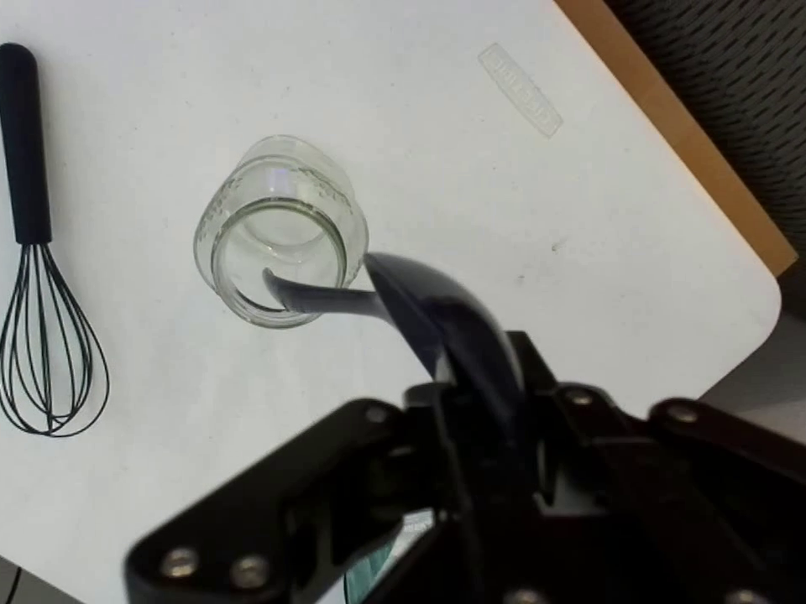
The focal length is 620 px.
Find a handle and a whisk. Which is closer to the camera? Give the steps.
Handle: pixel (13, 57), depth ~ 37.8 cm
Whisk: pixel (50, 353), depth ~ 46.2 cm
Depths: 37.8 < 46.2
Answer: handle
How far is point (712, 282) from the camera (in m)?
0.51
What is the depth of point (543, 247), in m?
0.48
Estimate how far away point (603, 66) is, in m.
0.44
